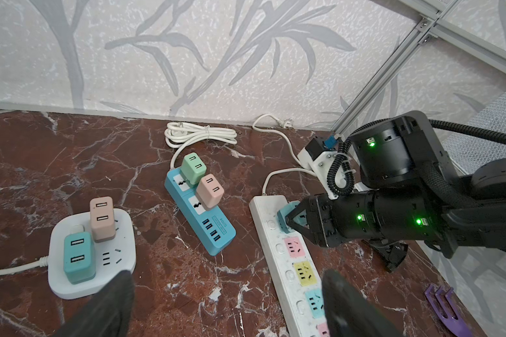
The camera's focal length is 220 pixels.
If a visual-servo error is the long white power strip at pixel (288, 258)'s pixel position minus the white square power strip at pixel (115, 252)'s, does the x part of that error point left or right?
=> Right
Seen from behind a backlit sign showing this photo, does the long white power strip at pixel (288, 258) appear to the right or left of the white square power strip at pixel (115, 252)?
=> Left
